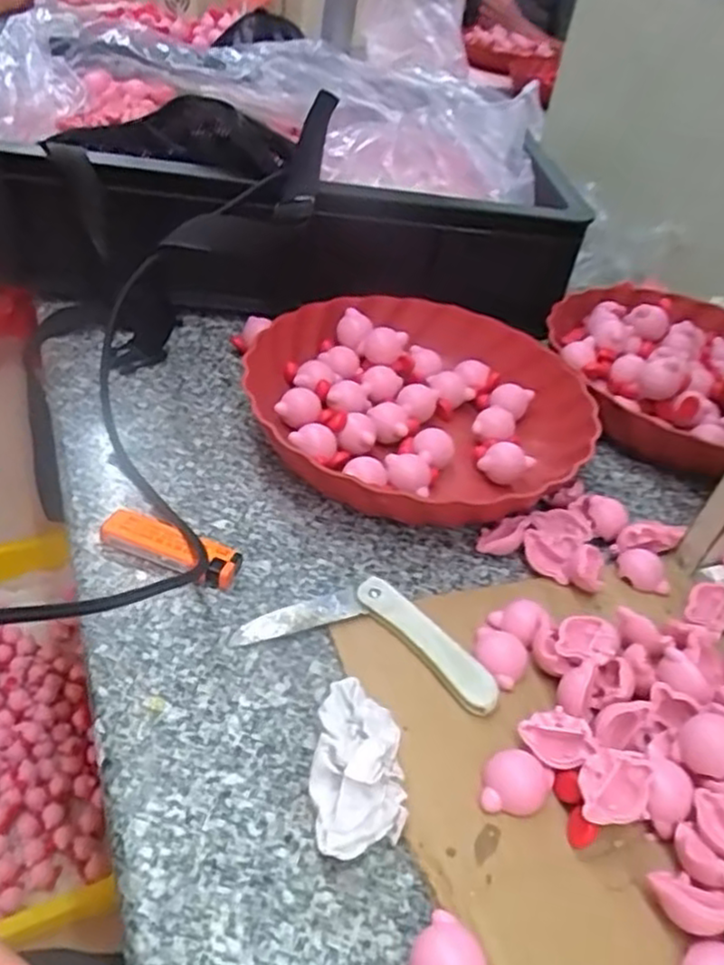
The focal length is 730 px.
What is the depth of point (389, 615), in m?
0.386
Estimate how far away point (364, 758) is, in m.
0.310
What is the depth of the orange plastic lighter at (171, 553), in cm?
41.4
